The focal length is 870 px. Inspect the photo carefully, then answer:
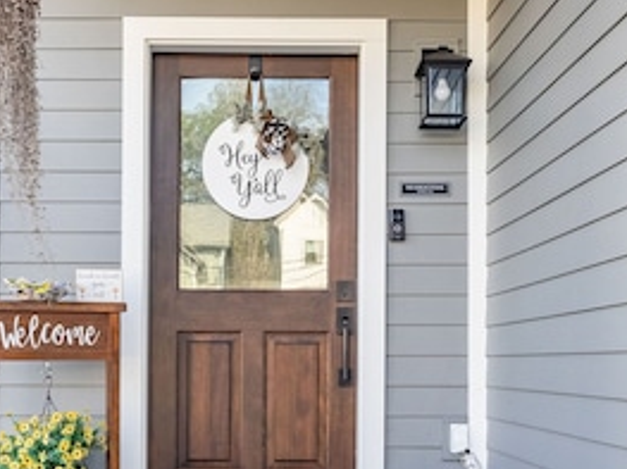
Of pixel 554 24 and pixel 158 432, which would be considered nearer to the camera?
pixel 554 24

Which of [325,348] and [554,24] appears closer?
[554,24]

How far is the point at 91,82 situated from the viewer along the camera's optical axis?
3387 mm

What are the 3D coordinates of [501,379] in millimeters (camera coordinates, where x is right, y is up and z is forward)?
(672, -527, 3160)

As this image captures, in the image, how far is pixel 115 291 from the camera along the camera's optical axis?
321cm

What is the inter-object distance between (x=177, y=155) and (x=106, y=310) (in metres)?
0.76

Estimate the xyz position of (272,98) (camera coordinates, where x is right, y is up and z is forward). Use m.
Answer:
(-0.17, 0.53, 3.55)

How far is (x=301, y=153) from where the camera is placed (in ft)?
11.6

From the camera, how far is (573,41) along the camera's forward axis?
2583 mm

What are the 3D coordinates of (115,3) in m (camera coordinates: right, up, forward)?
(-0.77, 0.89, 3.42)

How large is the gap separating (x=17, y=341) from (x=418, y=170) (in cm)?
164

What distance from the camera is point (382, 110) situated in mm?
3467

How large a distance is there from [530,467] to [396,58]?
1.64 meters

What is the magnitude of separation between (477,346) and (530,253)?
2.03ft

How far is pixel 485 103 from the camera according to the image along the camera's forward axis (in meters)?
3.47

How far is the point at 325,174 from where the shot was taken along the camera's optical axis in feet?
11.6

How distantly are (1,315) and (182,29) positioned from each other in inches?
51.4

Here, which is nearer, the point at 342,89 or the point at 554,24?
the point at 554,24

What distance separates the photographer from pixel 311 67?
11.7ft

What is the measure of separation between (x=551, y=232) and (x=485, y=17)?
46.6 inches

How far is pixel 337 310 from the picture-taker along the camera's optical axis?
3438 mm
